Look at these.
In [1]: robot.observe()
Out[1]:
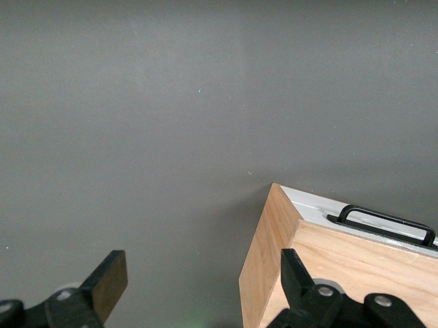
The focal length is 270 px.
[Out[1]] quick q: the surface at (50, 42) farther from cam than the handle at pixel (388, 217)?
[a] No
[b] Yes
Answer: [b]
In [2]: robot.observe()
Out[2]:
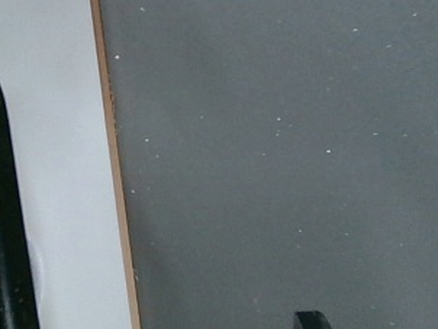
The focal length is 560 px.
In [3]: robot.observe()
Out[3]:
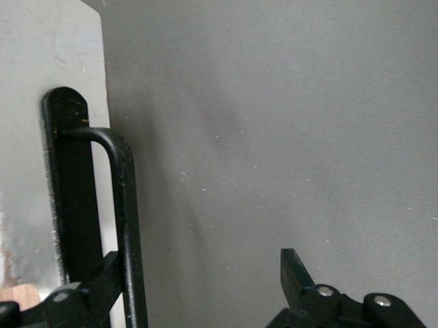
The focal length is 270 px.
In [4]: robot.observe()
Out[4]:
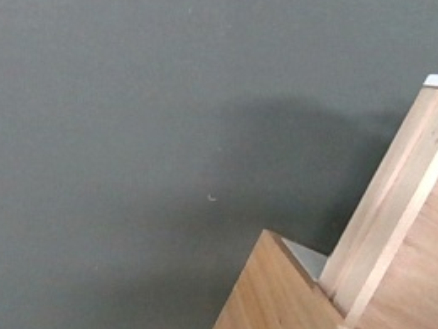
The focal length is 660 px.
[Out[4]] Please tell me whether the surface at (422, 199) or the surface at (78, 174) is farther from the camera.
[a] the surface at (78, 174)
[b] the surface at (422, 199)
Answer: [a]
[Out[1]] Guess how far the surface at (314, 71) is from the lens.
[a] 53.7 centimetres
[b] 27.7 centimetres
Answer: [a]
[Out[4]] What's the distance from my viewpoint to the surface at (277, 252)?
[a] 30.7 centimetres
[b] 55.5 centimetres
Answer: [b]
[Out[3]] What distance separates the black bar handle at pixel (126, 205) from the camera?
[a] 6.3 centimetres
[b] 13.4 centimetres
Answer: [b]
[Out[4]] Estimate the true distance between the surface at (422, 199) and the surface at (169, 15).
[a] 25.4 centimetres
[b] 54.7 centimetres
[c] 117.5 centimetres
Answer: [a]
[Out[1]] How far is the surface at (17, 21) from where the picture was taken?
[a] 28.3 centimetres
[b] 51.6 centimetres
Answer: [b]
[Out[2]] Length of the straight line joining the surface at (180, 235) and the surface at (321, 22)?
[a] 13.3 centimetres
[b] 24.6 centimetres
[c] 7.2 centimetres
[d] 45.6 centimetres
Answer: [a]
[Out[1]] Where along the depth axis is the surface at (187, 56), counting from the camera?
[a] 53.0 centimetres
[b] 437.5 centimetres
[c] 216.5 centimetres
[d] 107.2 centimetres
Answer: [a]
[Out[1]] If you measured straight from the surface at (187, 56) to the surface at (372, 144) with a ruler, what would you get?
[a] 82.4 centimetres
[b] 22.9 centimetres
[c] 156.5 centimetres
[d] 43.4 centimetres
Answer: [d]
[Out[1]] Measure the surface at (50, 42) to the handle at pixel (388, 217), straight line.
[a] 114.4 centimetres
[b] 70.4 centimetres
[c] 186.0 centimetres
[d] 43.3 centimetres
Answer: [b]
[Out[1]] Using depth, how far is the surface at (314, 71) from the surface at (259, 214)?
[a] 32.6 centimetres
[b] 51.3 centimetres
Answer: [a]
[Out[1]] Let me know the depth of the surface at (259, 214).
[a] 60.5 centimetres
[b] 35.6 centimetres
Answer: [a]
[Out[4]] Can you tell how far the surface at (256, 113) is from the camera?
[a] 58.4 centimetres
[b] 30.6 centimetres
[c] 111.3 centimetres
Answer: [a]
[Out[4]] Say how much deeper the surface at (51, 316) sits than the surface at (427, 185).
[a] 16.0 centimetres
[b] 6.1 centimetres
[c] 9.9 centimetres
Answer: [a]
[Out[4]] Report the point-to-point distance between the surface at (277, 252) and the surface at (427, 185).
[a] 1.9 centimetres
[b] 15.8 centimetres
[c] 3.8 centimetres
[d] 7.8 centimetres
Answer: [b]
